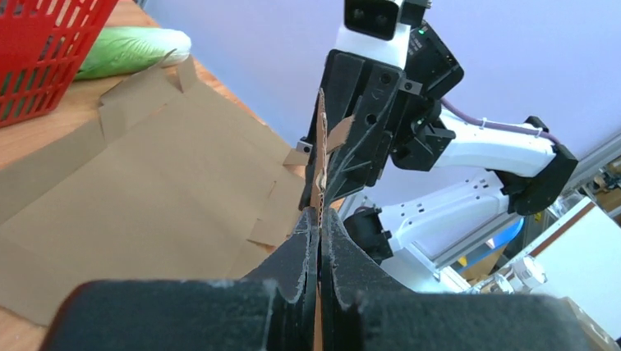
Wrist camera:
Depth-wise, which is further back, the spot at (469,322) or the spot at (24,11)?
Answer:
The spot at (24,11) is further.
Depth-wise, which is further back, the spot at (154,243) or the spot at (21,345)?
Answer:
The spot at (154,243) is further.
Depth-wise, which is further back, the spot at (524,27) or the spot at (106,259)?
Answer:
The spot at (524,27) is further.
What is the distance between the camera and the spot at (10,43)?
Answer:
The depth is 36.1 centimetres.
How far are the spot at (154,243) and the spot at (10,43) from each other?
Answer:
Just about 27.1 centimetres.
